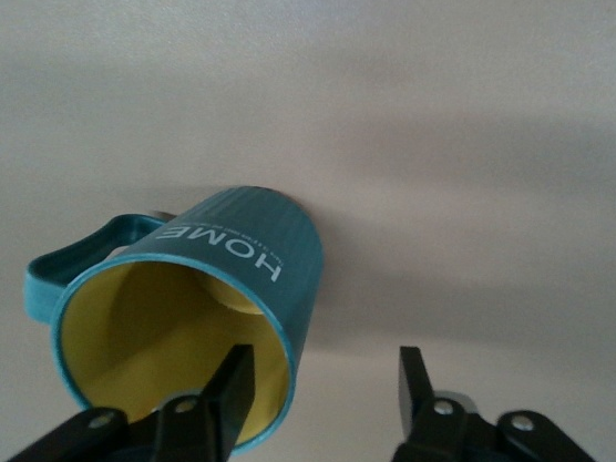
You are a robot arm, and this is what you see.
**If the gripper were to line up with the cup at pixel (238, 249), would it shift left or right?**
left

